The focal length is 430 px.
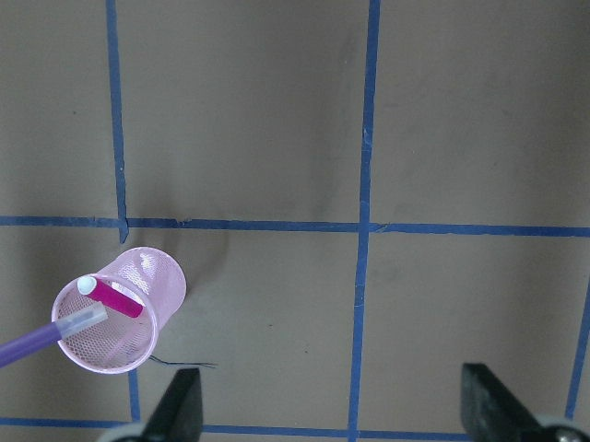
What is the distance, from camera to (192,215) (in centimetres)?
43.1

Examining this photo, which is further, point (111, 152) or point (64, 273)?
point (64, 273)

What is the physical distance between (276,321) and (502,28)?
0.359 m

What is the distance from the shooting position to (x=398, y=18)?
15.24 inches

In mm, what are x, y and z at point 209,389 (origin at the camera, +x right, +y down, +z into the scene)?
(-101, 191, 472)

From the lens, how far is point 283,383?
46.8cm

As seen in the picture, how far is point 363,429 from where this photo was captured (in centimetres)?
47.7

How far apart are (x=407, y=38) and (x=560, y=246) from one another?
0.257 m

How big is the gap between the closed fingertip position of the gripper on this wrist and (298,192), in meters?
0.277

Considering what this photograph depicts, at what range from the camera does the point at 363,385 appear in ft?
1.529

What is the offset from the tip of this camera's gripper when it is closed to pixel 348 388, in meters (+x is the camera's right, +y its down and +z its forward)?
(0.041, 0.127, 0.308)

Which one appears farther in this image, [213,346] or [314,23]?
[213,346]

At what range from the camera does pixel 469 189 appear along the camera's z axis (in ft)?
1.372

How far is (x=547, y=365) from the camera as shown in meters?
0.456

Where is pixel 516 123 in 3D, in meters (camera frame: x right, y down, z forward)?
(0.205, -0.090, 0.404)

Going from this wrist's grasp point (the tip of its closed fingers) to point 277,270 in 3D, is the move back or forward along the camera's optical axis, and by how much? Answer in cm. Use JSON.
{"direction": "forward", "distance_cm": 28.1}

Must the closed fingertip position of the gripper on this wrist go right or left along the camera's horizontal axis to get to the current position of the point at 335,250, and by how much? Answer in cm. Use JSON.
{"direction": "right", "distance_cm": 2.4}

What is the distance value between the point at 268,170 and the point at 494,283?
0.258 metres

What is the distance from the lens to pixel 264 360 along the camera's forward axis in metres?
0.463

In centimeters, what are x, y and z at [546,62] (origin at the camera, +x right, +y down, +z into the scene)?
(22.7, -14.4, 39.2)

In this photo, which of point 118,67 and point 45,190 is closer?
point 118,67

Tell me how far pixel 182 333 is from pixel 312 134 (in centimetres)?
25.2

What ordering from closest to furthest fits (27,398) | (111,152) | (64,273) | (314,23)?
(314,23) → (111,152) → (64,273) → (27,398)

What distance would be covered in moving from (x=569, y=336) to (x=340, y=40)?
38.4 cm

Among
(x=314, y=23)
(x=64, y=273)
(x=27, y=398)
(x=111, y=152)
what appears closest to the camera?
(x=314, y=23)

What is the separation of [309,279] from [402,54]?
0.236m

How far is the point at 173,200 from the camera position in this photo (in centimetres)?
42.8
